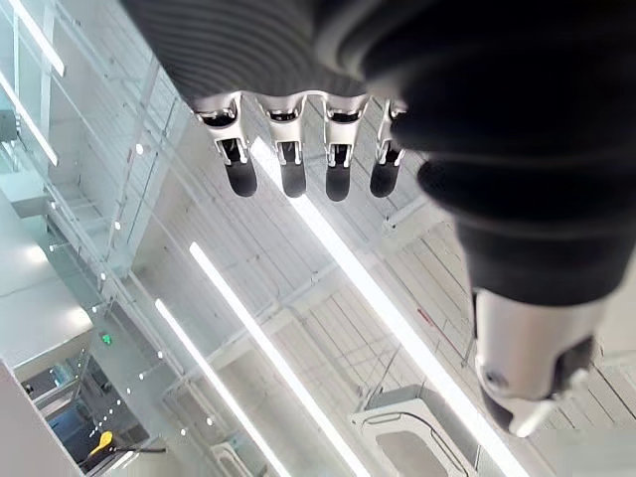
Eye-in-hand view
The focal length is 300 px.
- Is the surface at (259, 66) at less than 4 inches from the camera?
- Yes
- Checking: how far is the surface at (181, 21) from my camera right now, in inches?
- Approx. 2.2 inches
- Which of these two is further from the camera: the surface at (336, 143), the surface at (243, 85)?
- The surface at (336, 143)
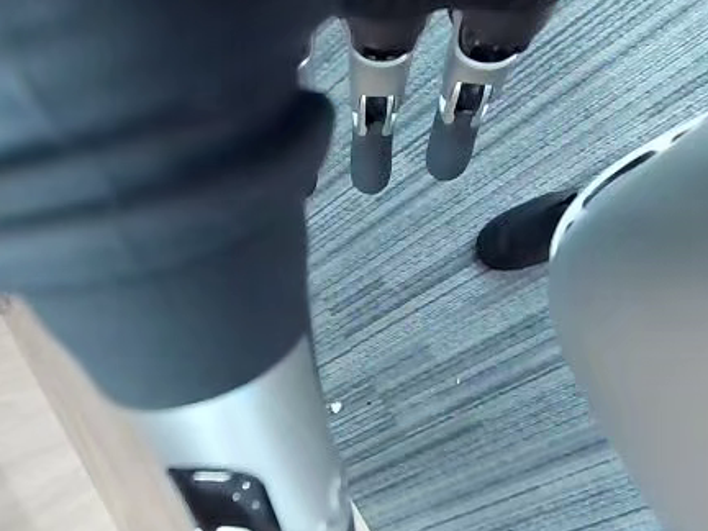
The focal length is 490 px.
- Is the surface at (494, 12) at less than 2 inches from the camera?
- No
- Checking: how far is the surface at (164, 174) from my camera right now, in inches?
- Approx. 1.5 inches
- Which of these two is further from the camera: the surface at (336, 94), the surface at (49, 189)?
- The surface at (336, 94)
